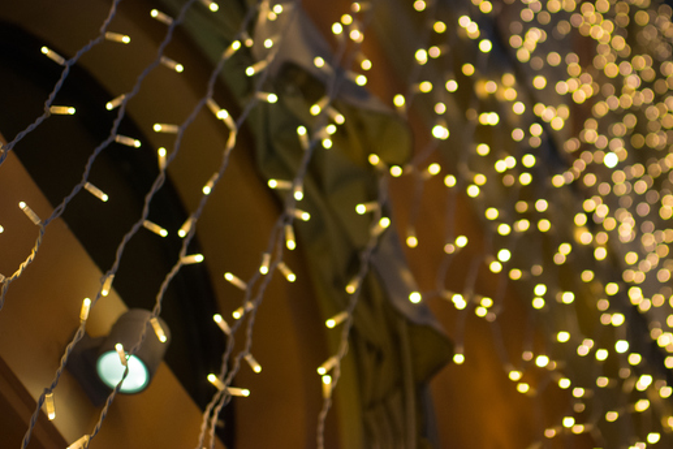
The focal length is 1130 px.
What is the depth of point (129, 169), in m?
2.067
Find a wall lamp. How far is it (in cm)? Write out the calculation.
Location: (120, 355)
Edges: (80, 383), (165, 324)
Span in pixels = sqrt((165 - 80)**2 + (383 - 324)**2) = 103 px
True span ~ 16.0 cm
Depth = focal length * true span / span in pixels = 1130 * 16.0 / 103 = 175.5 cm
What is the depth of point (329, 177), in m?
2.184
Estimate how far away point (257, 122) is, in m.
2.152
